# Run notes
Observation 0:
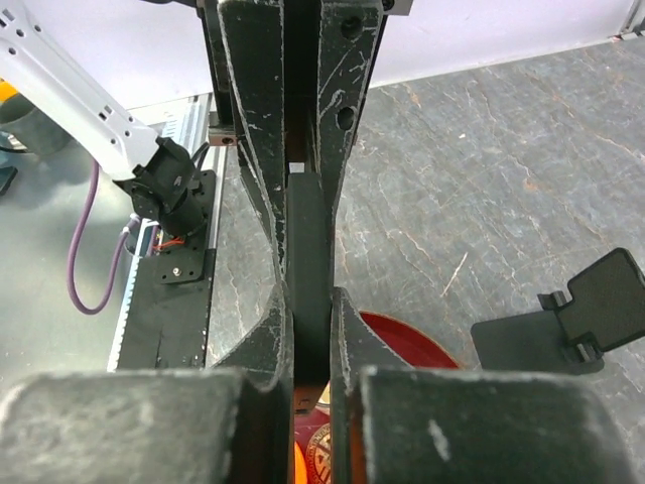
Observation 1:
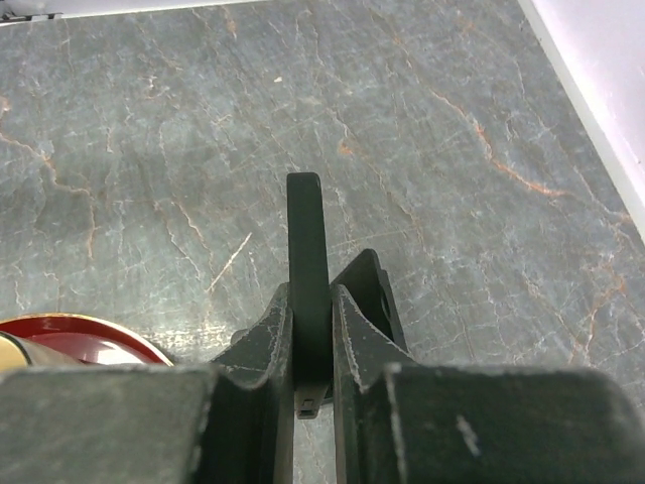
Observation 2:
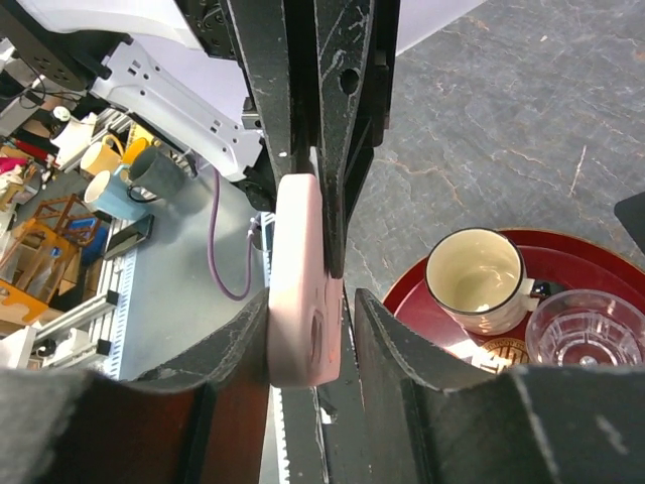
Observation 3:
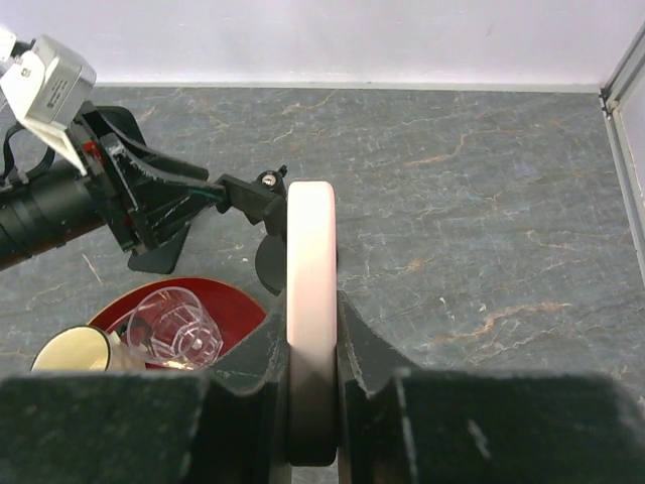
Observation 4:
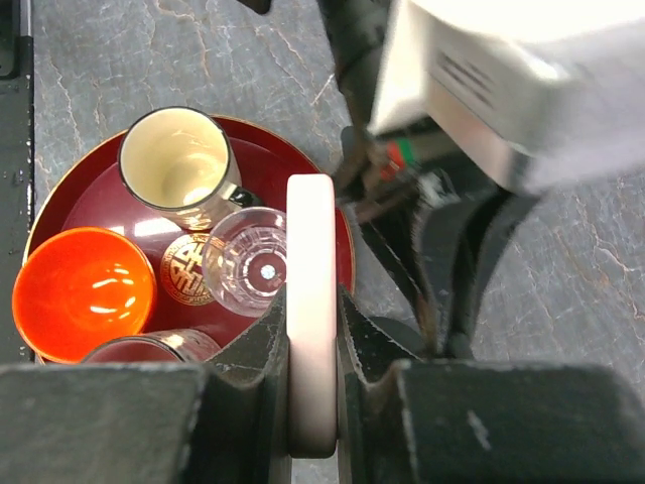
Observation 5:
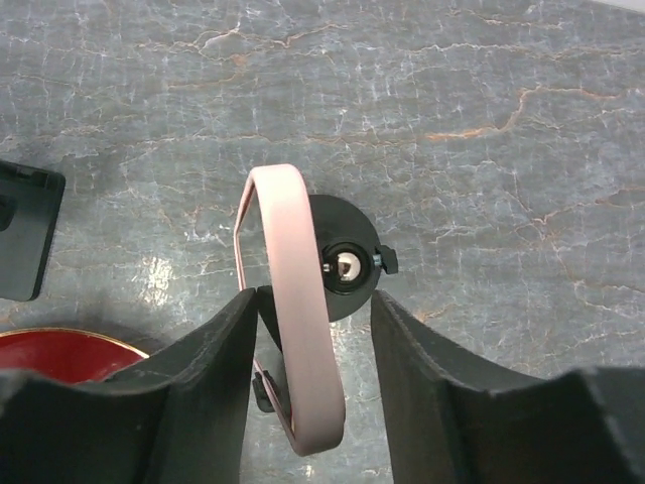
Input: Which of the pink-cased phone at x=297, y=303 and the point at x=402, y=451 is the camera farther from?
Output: the pink-cased phone at x=297, y=303
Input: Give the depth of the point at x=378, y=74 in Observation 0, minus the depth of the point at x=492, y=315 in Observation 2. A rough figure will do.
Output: 37 cm
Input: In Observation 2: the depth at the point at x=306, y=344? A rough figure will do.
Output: 12 cm
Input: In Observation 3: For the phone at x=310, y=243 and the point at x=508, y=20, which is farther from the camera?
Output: the point at x=508, y=20
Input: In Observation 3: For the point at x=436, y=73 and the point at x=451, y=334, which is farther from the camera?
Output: the point at x=436, y=73
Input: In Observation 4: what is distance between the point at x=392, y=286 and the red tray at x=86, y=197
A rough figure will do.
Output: 32 cm
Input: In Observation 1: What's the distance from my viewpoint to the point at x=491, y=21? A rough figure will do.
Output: 50 cm
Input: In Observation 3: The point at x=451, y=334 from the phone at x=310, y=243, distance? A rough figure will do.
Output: 41 cm
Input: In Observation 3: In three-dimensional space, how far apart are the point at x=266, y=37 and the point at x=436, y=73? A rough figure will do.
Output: 30 cm
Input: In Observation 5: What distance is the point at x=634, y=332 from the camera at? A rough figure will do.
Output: 37 cm
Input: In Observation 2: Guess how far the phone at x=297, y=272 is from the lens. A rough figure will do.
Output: 13 cm
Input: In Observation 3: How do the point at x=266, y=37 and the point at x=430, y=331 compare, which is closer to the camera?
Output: the point at x=430, y=331
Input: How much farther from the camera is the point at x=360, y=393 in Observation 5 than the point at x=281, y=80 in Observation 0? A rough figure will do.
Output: 21 cm
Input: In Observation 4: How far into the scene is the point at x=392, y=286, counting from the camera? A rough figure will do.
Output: 39 cm
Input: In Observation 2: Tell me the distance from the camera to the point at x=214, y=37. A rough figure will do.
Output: 27 cm
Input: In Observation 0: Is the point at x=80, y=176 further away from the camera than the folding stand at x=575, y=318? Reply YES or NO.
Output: YES
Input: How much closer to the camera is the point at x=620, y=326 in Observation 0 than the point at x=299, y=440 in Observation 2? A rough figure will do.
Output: 16 cm
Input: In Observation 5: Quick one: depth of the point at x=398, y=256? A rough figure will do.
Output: 36 cm
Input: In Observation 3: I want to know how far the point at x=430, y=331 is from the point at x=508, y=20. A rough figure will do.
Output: 48 cm
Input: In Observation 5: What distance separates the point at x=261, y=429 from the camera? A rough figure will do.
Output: 35 cm
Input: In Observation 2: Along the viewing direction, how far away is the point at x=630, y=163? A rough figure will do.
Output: 42 cm
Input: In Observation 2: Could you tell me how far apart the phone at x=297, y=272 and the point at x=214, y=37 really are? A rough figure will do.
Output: 22 cm
